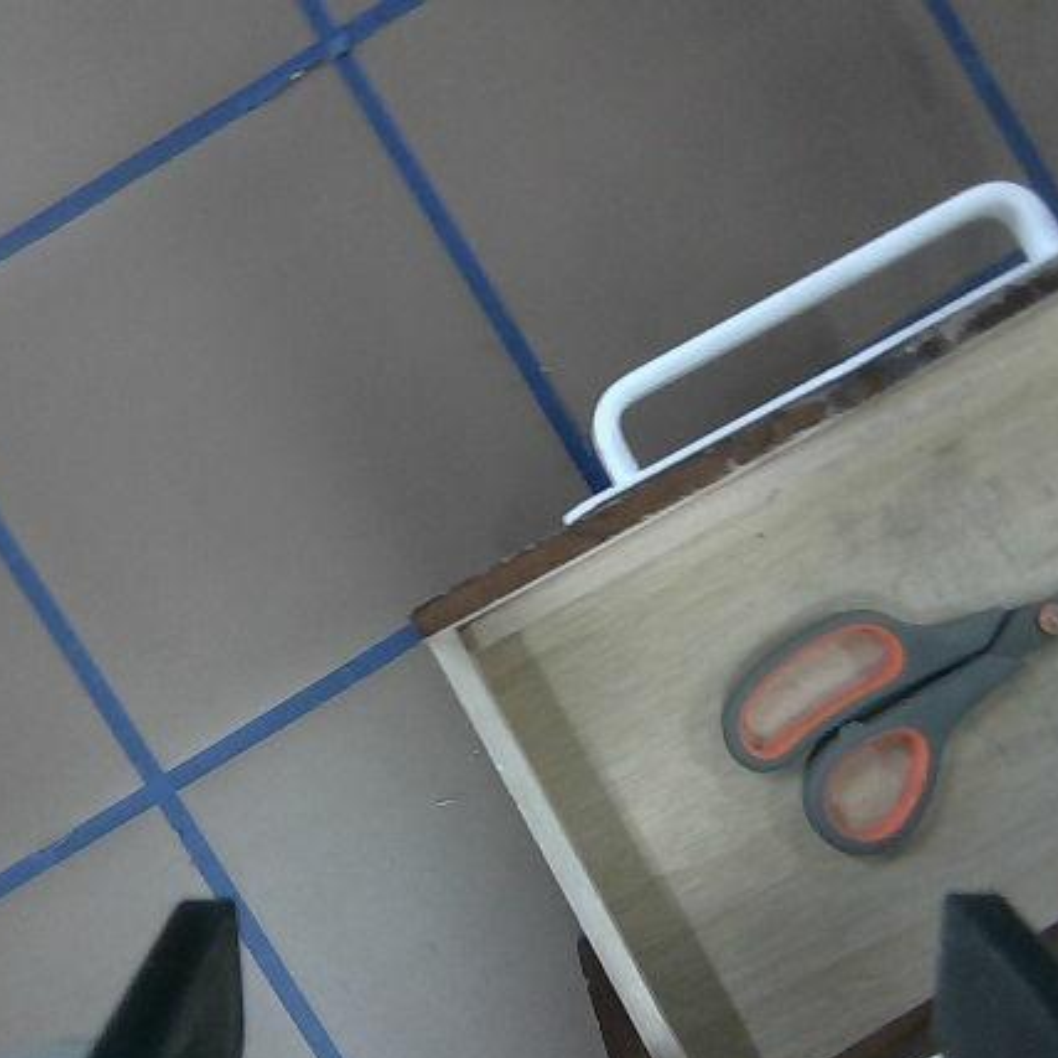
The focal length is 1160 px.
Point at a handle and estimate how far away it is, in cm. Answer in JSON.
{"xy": [836, 670], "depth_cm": 40.1}
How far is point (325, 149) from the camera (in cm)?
50.9
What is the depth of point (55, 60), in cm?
50.2
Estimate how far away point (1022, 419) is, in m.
0.402
